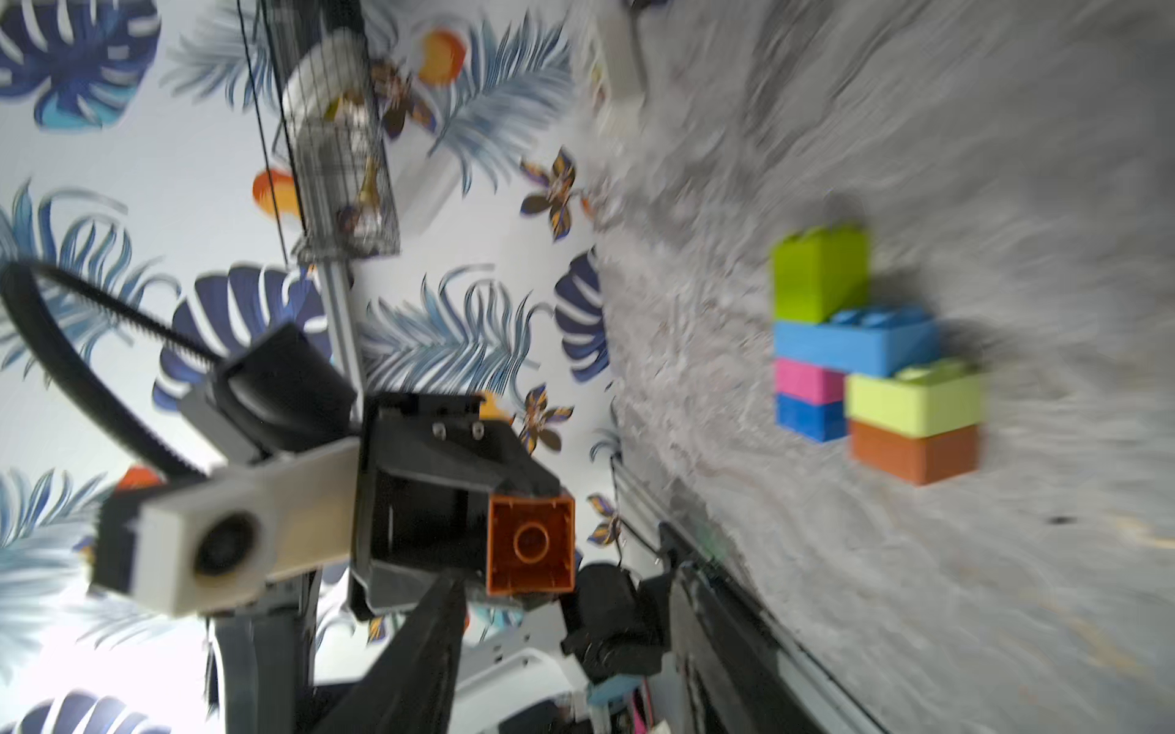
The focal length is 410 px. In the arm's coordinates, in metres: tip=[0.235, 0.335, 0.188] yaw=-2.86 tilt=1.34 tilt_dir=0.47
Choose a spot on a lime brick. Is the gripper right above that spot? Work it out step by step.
Lime brick: at (822, 258)
Spot straight below the gripper: (1144, 451)
Gap right in the picture ≈ -0.113 m
Gap up in the picture ≈ 0.013 m
Picture right, in the arm's axes = (cos(yaw), sin(yaw)) = (cos(-2.86), sin(-2.86)) = (-0.961, -0.278)
Picture up, in the arm's axes = (-sin(yaw), cos(yaw)) = (0.278, -0.961)
Move = gap right × picture right + gap up × picture up = -0.113 × (-0.961, -0.278) + 0.013 × (0.278, -0.961) = (0.112, 0.019) m
Target = tip + move = (0.235, 0.335) + (0.112, 0.019) = (0.347, 0.354) m
Length of the move = √(0.112² + 0.019²) = 0.114 m
Lined up (within 0.02 m)? 0.114 ≥ 0.02, so no
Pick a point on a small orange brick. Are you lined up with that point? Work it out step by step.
Small orange brick: at (940, 457)
Spot straight below the gripper: (1144, 451)
Gap right in the picture ≈ -0.030 m
Gap up in the picture ≈ -0.033 m
Picture right, in the arm's axes = (cos(yaw), sin(yaw)) = (cos(-2.86), sin(-2.86)) = (-0.961, -0.278)
Picture up, in the arm's axes = (-sin(yaw), cos(yaw)) = (0.278, -0.961)
Move = gap right × picture right + gap up × picture up = -0.030 × (-0.961, -0.278) + (-0.033) × (0.278, -0.961) = (0.020, 0.040) m
Target = tip + move = (0.235, 0.335) + (0.020, 0.040) = (0.255, 0.375) m
Length of the move = √(0.020² + 0.040²) = 0.045 m
Lined up (within 0.02 m)? 0.045 ≥ 0.02, so no
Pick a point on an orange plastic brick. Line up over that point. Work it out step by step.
Orange plastic brick: at (532, 526)
Spot straight below the gripper: (1144, 451)
Gap right in the picture ≈ -0.040 m
Gap up in the picture ≈ -0.035 m
Picture right, in the arm's axes = (cos(yaw), sin(yaw)) = (cos(-2.86), sin(-2.86)) = (-0.961, -0.278)
Picture up, in the arm's axes = (-sin(yaw), cos(yaw)) = (0.278, -0.961)
Move = gap right × picture right + gap up × picture up = -0.040 × (-0.961, -0.278) + (-0.035) × (0.278, -0.961) = (0.029, 0.045) m
Target = tip + move = (0.235, 0.335) + (0.029, 0.045) = (0.264, 0.380) m
Length of the move = √(0.029² + 0.045²) = 0.054 m
Already lined up (within 0.02 m)? 0.054 ≥ 0.02, so no
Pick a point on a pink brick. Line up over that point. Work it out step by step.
Pink brick: at (809, 383)
Spot straight below the gripper: (1144, 451)
Gap right in the picture ≈ -0.091 m
Gap up in the picture ≈ -0.044 m, after correcting for the viewing angle (in raw pixels, the point is above the landing spot)
Picture right, in the arm's axes = (cos(yaw), sin(yaw)) = (cos(-2.86), sin(-2.86)) = (-0.961, -0.278)
Picture up, in the arm's axes = (-sin(yaw), cos(yaw)) = (0.278, -0.961)
Move = gap right × picture right + gap up × picture up = -0.091 × (-0.961, -0.278) + (-0.044) × (0.278, -0.961) = (0.075, 0.068) m
Target = tip + move = (0.235, 0.335) + (0.075, 0.068) = (0.310, 0.403) m
Length of the move = √(0.075² + 0.068²) = 0.101 m
Already lined up (within 0.02 m)? 0.101 ≥ 0.02, so no
